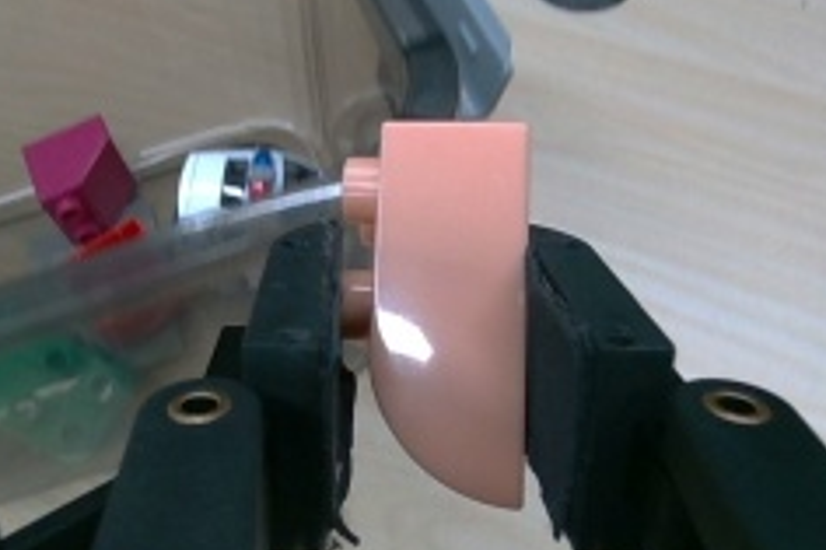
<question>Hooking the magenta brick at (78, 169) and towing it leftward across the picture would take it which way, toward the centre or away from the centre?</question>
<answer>away from the centre</answer>
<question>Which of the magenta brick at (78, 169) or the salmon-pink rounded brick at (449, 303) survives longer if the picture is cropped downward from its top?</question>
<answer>the salmon-pink rounded brick</answer>
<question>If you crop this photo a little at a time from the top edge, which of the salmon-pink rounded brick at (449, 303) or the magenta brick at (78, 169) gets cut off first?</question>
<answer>the magenta brick</answer>
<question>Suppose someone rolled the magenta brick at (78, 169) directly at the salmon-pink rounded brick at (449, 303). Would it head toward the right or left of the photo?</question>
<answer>right</answer>
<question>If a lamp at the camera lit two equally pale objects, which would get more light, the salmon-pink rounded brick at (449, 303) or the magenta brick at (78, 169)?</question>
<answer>the salmon-pink rounded brick</answer>
